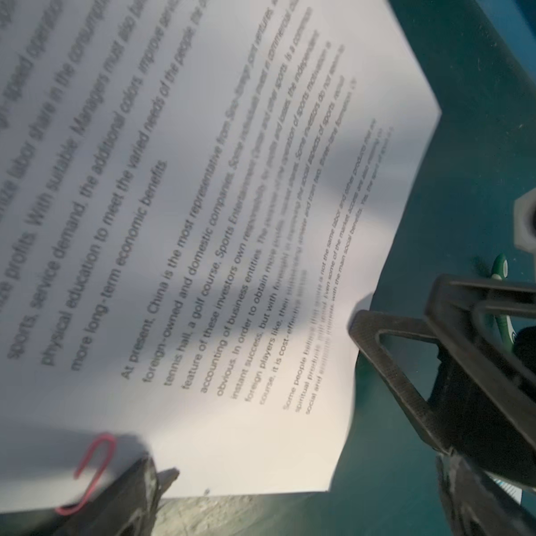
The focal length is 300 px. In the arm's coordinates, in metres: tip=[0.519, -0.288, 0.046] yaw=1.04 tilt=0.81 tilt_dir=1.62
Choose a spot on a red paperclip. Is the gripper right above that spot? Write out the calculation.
Red paperclip: pixel (106, 438)
Where the gripper would land: (246, 422)
Gap right in the image ≈ -0.047 m
Gap up in the image ≈ 0.011 m, ignoring height (the point only appears below the landing spot because of the viewpoint)
Image right, in the arm's axes = (cos(yaw), sin(yaw)) = (cos(1.04), sin(1.04)) = (0.506, 0.862)
Image up, in the arm's axes = (-sin(yaw), cos(yaw)) = (-0.862, 0.506)
Move = gap right · image right + gap up · image up = -0.047 · (0.506, 0.862) + 0.011 · (-0.862, 0.506) = (-0.033, -0.035) m
Goal = tip + move = (0.519, -0.288) + (-0.033, -0.035) = (0.486, -0.323) m
Length of the move = √((-0.033)² + (-0.035)²) = 0.048 m
Lined up (within 0.02 m)? 0.048 ≥ 0.02, so no
